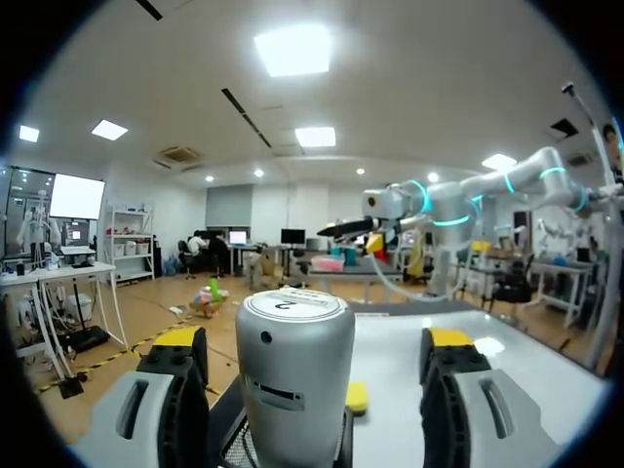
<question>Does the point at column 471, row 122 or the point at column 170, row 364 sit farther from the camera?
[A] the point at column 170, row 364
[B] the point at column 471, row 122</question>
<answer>B</answer>
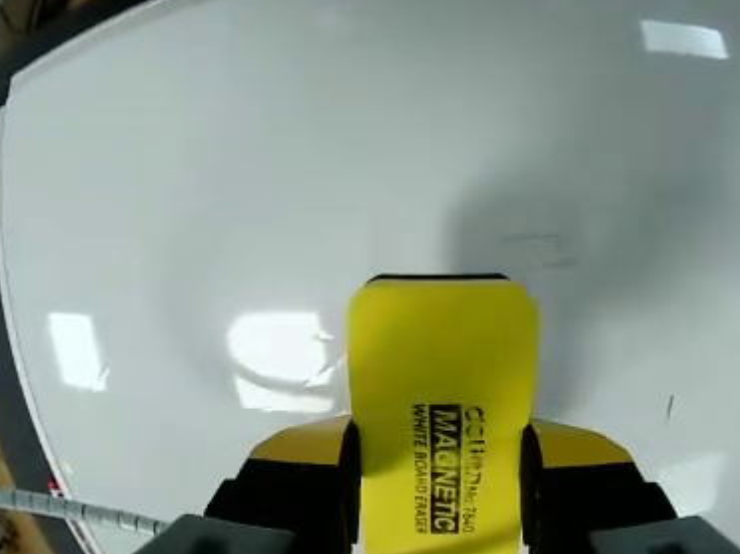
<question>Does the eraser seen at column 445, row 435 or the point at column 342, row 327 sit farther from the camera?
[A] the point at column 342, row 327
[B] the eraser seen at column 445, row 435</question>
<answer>A</answer>
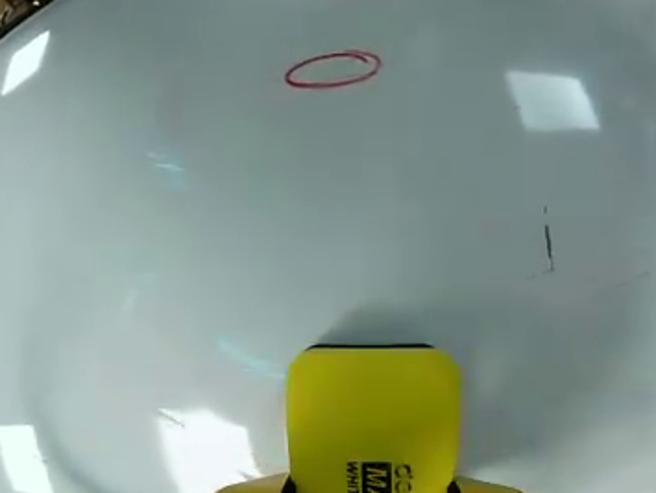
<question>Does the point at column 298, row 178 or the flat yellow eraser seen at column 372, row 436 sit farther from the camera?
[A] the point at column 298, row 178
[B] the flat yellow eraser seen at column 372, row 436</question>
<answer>A</answer>
